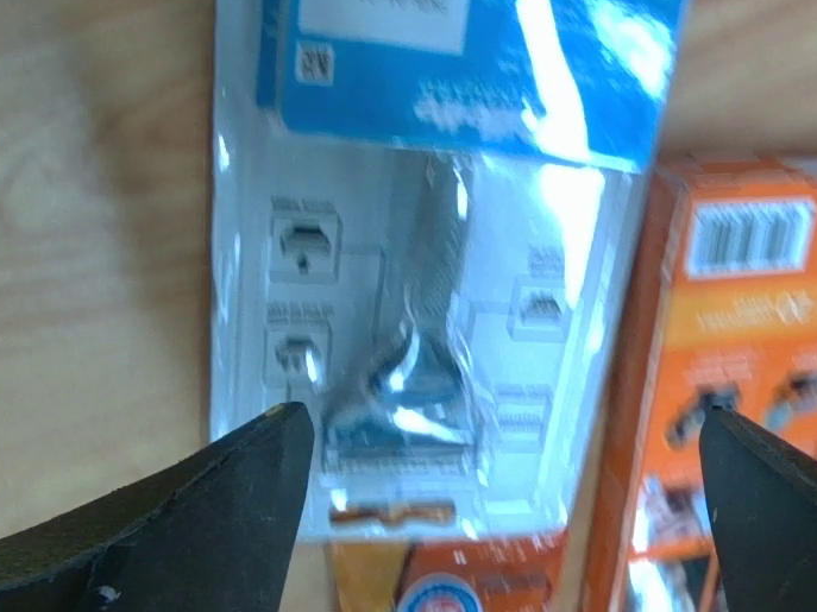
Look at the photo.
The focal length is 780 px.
Which side of the fingers is the barcode at (754,232) on, and how far over? Use a full sentence.

I need to move sideways to line up with the barcode at (754,232), and the move is 6.0 cm to the right.

Question for the scene: gripper goes 10 cm ahead in its facing direction — is the barcode at (754,232) still beyond it?

No

